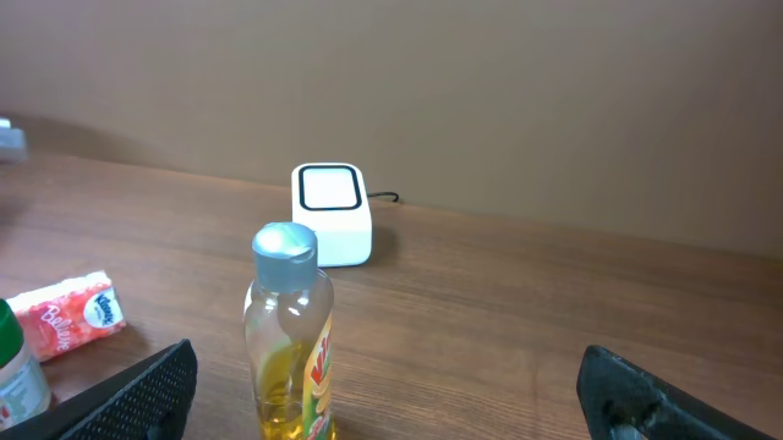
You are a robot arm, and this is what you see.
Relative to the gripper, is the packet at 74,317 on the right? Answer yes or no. no
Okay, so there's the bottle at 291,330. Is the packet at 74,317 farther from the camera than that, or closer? farther
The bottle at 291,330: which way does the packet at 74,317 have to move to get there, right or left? right
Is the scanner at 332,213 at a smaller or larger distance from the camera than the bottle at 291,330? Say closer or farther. farther
